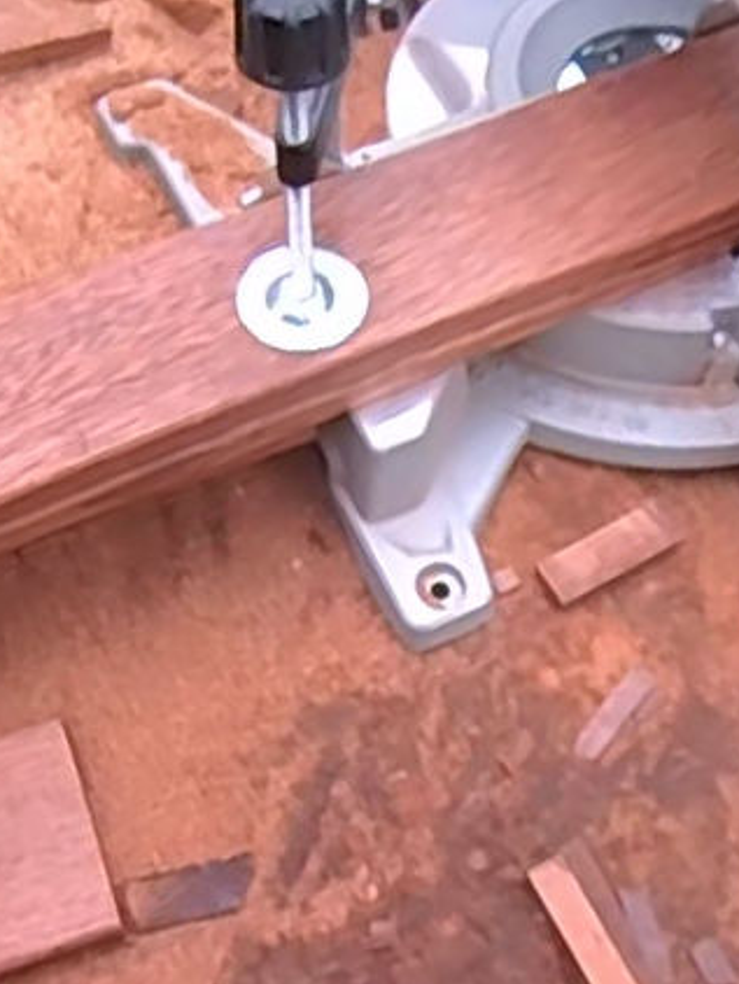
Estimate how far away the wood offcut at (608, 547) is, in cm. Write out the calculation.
Endpoints: (545, 589), (671, 520)
Actual size: about 6.4 cm
Size in pixels = sqrt((671 - 545)^2 + (589 - 520)^2) = 144 px
Focal length: about 1430 px
Depth = focal length * actual size / size in pixels = 1430 * 6.4 / 144 = 63.6 cm
